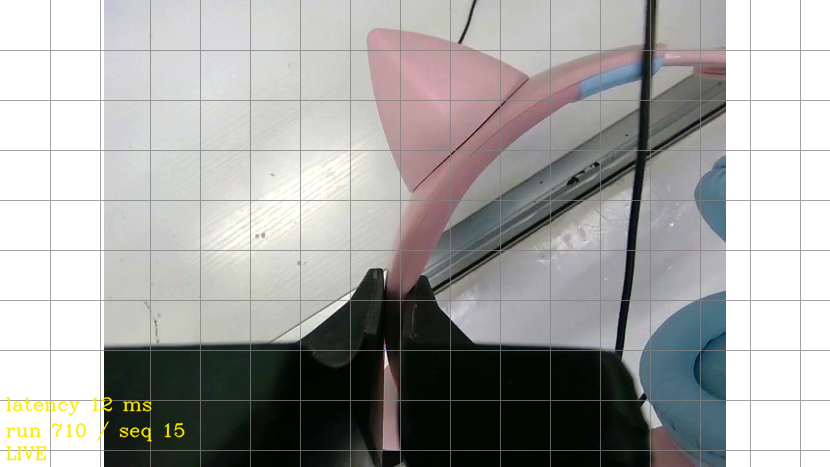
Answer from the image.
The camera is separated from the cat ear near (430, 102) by 10.8 cm.
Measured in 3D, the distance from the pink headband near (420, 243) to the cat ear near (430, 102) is 4.1 cm.
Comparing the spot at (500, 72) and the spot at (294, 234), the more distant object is the spot at (294, 234).
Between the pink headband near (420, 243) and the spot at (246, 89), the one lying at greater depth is the spot at (246, 89).
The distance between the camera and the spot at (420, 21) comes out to 31.2 cm.
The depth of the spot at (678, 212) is 34.1 cm.
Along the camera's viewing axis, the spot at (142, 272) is 32.5 cm out.
